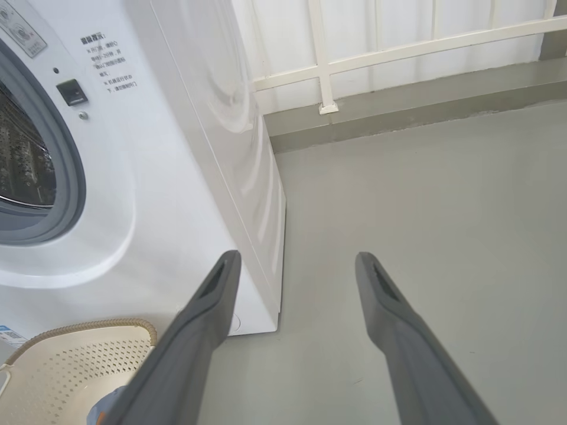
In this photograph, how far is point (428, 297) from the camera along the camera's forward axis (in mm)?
495

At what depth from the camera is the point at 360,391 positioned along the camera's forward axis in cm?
41.7

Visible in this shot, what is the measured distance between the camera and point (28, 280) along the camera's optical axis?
0.45 m

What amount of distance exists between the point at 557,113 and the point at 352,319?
886mm

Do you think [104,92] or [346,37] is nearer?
[104,92]

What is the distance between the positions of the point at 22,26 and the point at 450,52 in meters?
1.16

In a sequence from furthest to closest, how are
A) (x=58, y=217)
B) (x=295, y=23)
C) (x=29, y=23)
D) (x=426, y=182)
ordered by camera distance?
(x=295, y=23)
(x=426, y=182)
(x=58, y=217)
(x=29, y=23)

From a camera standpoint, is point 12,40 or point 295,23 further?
point 295,23

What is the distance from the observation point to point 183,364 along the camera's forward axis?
0.199 ft

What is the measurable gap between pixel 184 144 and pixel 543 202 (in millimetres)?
707

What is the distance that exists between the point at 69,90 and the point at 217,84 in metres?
0.16

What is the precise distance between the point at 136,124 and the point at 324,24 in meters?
0.83

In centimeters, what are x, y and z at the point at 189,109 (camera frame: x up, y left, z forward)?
(10.4, 9.5, 29.4)

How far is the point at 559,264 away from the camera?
473 mm

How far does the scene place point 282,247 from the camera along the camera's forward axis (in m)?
0.64

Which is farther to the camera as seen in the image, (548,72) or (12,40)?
(548,72)

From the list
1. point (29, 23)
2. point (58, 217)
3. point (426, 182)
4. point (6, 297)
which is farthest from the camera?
point (426, 182)

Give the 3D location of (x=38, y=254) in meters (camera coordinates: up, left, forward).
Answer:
(-0.062, 0.361, 0.424)

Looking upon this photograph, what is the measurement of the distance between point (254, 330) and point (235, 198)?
0.26 metres

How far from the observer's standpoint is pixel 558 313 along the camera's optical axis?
416 millimetres

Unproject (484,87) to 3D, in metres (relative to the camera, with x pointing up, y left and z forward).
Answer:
(0.404, -0.650, 0.905)

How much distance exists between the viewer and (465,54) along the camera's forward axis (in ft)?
3.20

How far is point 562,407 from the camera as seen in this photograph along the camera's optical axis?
0.34 metres
